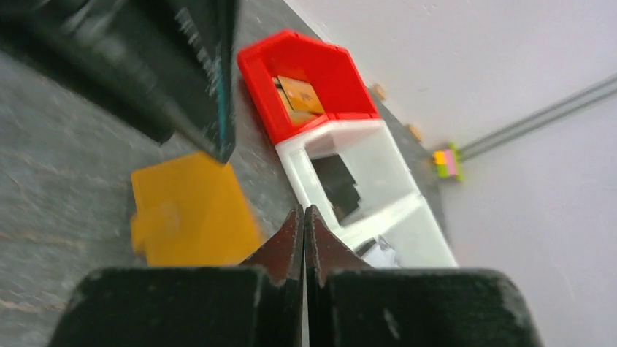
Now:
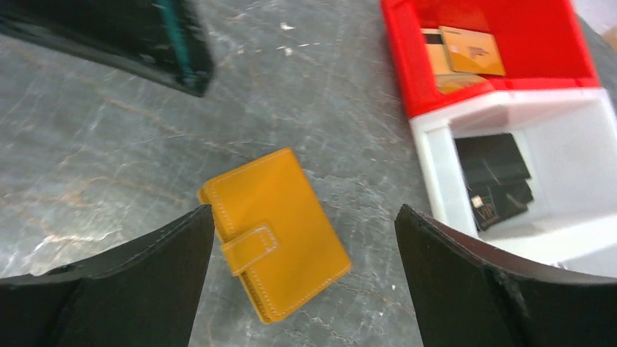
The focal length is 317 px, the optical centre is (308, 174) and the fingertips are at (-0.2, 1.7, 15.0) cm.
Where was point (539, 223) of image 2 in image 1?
[366, 212]
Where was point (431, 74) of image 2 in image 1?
[285, 111]
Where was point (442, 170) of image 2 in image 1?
[306, 182]
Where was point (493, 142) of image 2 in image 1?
[329, 162]
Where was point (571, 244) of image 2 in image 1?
[383, 222]
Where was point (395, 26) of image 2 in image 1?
[251, 75]
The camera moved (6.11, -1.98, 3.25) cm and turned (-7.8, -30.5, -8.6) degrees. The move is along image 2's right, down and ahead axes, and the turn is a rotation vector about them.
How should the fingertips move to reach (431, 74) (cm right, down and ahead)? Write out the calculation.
Match in image 1: (285, 111)
Lens distortion: small
Corrected for the turn = (285, 111) rotated by (7.8, 30.5, 8.6) degrees = (483, 64)
Shift in x = 483 - 431 = 52 px
Pixels from centre = 483 - 308 = 175 px
Depth = (focal length * move right - pixels from centre * move ahead) / shift = (317 * 6.11 - 175 * 3.25) / 52 = (1936.87 - 568.75) / 52 = 1368.12 / 52 = 26.3 cm
Right of the camera = (x - centre x) * depth / focal length = (431 - 308) * 26.3 / 317 = 10.2 cm
Down from the camera = (y - centre y) * depth / focal length = (74 - 174) * 26.3 / 317 = -8.3 cm
From the fingertips = (right, down, depth) - fingertips = (10.2, -8.3, 26.3) - (-0.2, 1.7, 15.0) = (10.4, -10.0, 11.3) cm
If I closed now, would that point be between the fingertips? no
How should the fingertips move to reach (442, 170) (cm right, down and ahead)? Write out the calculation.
Match in image 1: (306, 182)
Lens distortion: small
Corrected for the turn = (306, 182) rotated by (7.8, 30.5, 8.6) degrees = (494, 150)
Shift in x = 494 - 442 = 52 px
Pixels from centre = 494 - 308 = 186 px
Depth = (focal length * move right - pixels from centre * move ahead) / shift = (317 * 6.11 - 186 * 3.25) / 52 = (1936.87 - 604.5) / 52 = 1332.37 / 52 = 25.6 cm
Right of the camera = (x - centre x) * depth / focal length = (442 - 308) * 25.6 / 317 = 10.8 cm
Down from the camera = (y - centre y) * depth / focal length = (170 - 174) * 25.6 / 317 = -0.3 cm
From the fingertips = (right, down, depth) - fingertips = (10.8, -0.3, 25.6) - (-0.2, 1.7, 15.0) = (11.0, -2.0, 10.6) cm
If I closed now, would that point be between the fingertips? no
